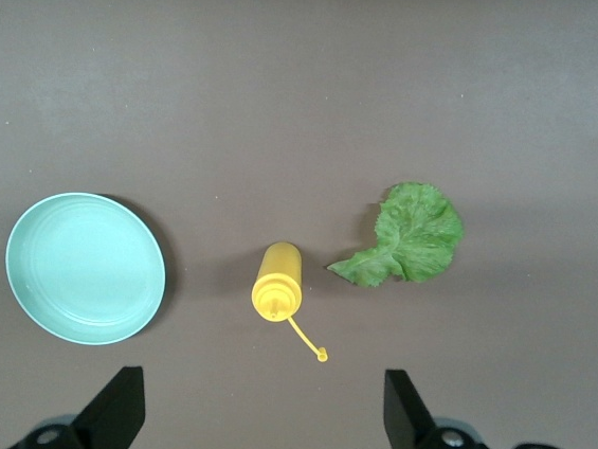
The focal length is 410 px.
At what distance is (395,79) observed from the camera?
474mm

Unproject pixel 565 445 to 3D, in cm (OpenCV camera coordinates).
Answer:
(37.8, 31.3, 57.5)

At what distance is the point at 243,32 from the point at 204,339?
0.386m

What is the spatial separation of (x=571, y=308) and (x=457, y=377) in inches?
6.75

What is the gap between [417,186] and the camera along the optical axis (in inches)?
19.50

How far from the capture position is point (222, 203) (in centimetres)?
50.6

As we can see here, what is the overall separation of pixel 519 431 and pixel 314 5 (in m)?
0.621

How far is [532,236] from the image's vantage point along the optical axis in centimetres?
51.1

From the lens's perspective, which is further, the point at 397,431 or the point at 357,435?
the point at 357,435

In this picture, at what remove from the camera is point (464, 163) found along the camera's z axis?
1.618ft

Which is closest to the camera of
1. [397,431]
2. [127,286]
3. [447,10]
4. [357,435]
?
[397,431]

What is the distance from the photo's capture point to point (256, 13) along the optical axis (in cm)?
46.1

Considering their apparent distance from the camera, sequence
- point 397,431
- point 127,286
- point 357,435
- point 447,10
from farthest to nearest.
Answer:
1. point 357,435
2. point 127,286
3. point 447,10
4. point 397,431

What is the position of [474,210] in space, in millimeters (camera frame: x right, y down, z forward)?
(216, -17, 505)

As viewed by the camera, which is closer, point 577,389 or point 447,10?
point 447,10

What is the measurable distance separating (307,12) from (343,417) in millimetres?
523

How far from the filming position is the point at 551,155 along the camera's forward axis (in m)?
0.490

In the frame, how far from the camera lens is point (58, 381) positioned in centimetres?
56.1

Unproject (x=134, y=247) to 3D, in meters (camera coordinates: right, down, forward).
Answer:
(-0.207, 0.029, 0.513)

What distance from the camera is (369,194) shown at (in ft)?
1.649

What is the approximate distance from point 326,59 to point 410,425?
1.417ft

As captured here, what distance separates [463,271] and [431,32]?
0.289 m
